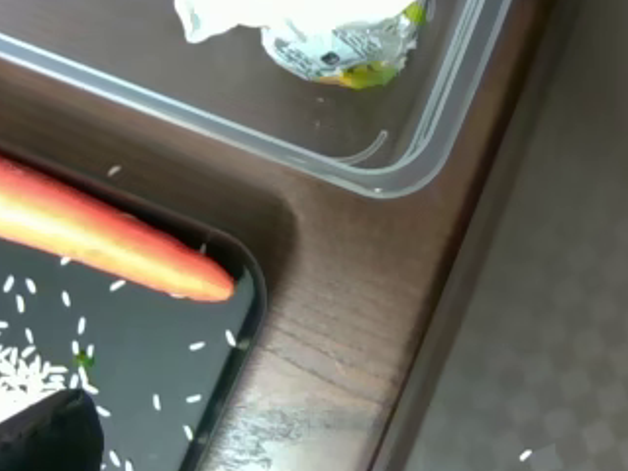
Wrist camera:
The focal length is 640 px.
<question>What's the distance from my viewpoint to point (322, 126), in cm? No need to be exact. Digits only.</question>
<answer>27</answer>
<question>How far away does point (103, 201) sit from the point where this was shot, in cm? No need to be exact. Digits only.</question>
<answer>28</answer>
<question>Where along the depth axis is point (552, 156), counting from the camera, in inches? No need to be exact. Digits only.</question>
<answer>11</answer>
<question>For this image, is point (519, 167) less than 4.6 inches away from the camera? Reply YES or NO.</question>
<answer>NO</answer>
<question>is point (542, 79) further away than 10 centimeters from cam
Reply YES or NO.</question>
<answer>YES</answer>
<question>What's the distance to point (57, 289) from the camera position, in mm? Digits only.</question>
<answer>274</answer>
